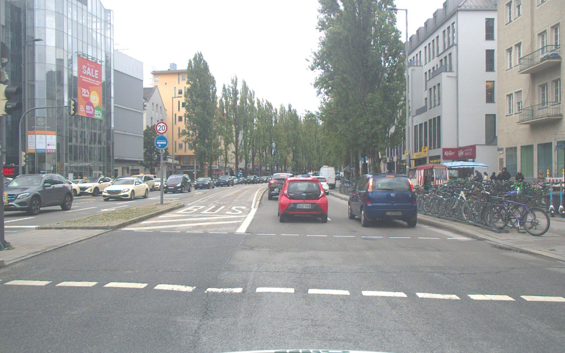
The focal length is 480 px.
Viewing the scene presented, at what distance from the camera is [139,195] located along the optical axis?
32104 mm

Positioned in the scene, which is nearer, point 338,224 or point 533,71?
point 338,224

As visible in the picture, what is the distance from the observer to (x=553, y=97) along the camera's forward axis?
36176 millimetres

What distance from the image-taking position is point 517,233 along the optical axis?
12218 mm

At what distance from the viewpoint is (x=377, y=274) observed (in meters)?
7.50

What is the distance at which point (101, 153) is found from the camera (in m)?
65.5

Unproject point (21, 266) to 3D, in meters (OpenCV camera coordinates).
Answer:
(-4.55, 1.52, 8.14)

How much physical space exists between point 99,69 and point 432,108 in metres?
42.1

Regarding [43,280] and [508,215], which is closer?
[43,280]

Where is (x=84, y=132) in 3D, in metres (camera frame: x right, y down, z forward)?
(-24.69, -4.74, 57.73)

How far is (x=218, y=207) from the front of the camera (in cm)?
2236

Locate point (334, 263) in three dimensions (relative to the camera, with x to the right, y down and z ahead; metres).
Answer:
(0.83, 1.51, 8.35)

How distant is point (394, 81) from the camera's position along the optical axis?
4764 centimetres

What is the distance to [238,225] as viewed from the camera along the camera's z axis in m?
14.9

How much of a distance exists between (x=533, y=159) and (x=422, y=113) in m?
24.7

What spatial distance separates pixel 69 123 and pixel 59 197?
123 ft

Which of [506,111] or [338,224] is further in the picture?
[506,111]

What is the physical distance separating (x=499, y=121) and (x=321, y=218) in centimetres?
3445

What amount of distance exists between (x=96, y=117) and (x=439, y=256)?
58.4m

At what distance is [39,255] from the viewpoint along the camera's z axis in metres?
8.99

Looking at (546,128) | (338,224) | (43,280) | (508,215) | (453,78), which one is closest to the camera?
(43,280)

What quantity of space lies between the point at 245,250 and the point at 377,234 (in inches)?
164

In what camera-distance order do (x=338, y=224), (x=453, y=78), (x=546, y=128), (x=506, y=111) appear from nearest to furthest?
(x=338, y=224) → (x=546, y=128) → (x=506, y=111) → (x=453, y=78)
